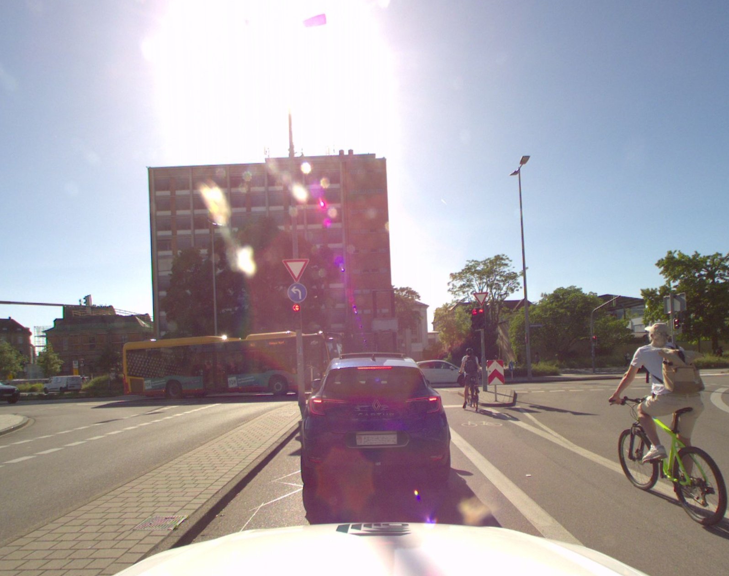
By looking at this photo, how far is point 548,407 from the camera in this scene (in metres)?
12.2

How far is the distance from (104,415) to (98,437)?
21.2ft

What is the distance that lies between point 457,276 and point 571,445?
64000mm

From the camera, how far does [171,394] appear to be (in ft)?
74.8

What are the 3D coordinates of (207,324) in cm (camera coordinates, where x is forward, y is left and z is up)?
(4981, 1770, -421)

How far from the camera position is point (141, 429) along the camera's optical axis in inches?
417

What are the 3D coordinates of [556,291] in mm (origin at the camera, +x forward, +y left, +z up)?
(45585, -19494, -549)

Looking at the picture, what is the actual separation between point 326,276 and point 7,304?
37.0 m

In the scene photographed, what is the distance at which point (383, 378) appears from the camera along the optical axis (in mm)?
4954

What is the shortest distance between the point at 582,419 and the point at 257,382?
15425mm

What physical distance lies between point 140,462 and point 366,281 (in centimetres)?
7456

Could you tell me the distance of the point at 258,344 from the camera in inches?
847

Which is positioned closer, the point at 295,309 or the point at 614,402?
the point at 614,402

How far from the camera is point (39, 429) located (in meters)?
12.4

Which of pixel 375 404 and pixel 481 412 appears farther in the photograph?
pixel 481 412

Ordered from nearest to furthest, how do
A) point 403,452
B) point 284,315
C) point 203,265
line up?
point 403,452
point 203,265
point 284,315

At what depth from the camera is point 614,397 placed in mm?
4748

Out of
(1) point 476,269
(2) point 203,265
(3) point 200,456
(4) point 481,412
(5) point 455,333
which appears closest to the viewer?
(3) point 200,456

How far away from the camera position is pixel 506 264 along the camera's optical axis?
66.0 meters

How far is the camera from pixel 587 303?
4114 centimetres

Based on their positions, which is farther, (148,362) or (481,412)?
(148,362)

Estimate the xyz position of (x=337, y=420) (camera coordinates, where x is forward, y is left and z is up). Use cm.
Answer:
(479, 31, -147)

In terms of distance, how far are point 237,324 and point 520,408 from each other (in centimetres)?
4178
